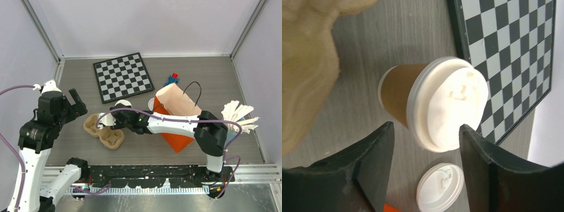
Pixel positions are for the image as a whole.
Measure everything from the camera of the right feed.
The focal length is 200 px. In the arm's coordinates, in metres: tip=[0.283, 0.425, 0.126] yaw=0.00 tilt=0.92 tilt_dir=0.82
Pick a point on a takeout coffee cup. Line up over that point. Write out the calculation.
Takeout coffee cup: pixel (441, 103)
Going straight down, the gripper lands at: (412, 121)
Offset right in the picture ≈ 0.021 m
Offset up in the picture ≈ 0.014 m
Picture right, in the arm's axes = (cos(yaw), sin(yaw)) = (cos(0.00), sin(0.00)) = (1.000, 0.000)
Picture up, in the arm's axes = (-sin(yaw), cos(yaw)) = (0.000, 1.000)
Move = offset right · picture right + offset up · picture up = 0.021 · (1.000, 0.000) + 0.014 · (0.000, 1.000) = (0.021, 0.014) m
Goal = tip + move = (0.283, 0.425) + (0.021, 0.014) = (0.304, 0.439) m
Distance to move = √(0.021² + 0.014²) = 0.025 m
Lined up before moving (within 0.02 m)? 0.025 ≥ 0.02, so no
